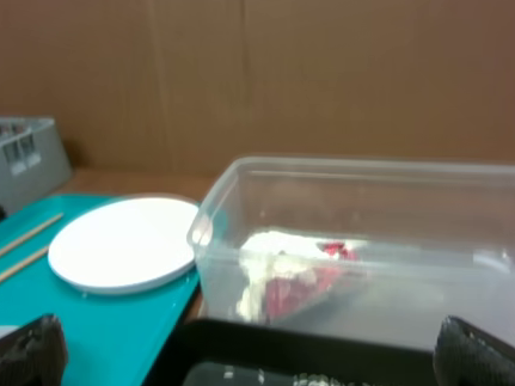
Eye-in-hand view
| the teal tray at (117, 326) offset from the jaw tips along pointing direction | 20.1 cm |
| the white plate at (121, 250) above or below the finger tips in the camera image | above |
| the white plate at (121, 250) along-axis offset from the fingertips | 31.6 cm |
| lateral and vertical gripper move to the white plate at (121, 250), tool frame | left: 15.3 cm; down: 17.9 cm |
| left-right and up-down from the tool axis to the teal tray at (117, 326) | left: 12.2 cm; down: 18.9 cm |
